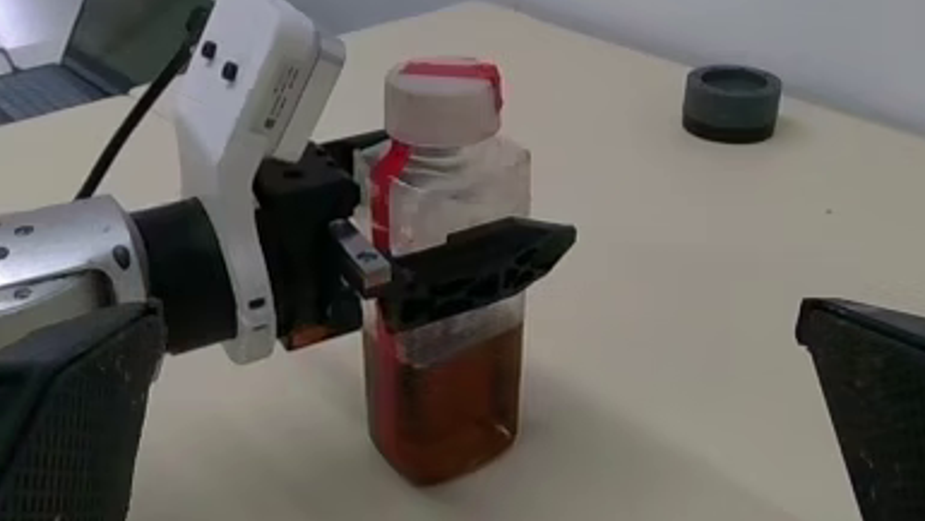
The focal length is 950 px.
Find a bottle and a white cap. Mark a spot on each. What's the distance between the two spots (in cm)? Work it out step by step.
Bottle: at (443, 380), depth ≈ 33.2 cm
White cap: at (438, 99), depth ≈ 28.2 cm
Difference in the image plane ≈ 9.1 cm
Depth difference = 33.2 - 28.2 = 5.0 cm
Total distance = √(difference in the image plane² + depth difference²) = √(9.1² + 5.0²) = 10.4 cm
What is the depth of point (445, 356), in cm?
32.7
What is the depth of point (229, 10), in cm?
26.6
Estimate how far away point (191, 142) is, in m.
0.278
